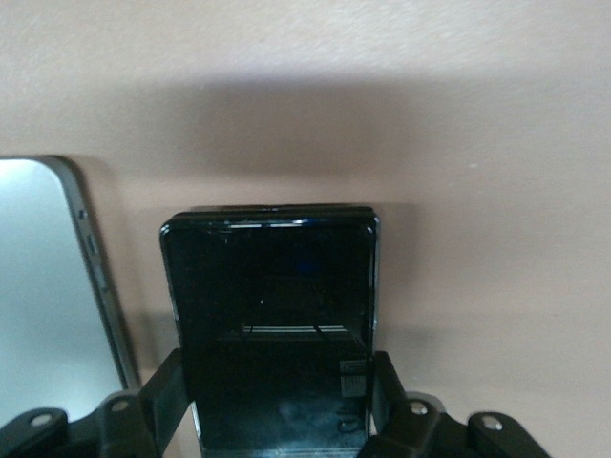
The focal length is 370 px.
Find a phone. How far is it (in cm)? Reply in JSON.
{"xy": [272, 283], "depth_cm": 12.4}
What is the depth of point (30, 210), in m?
0.129
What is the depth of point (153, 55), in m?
0.115
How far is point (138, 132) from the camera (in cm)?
12.4
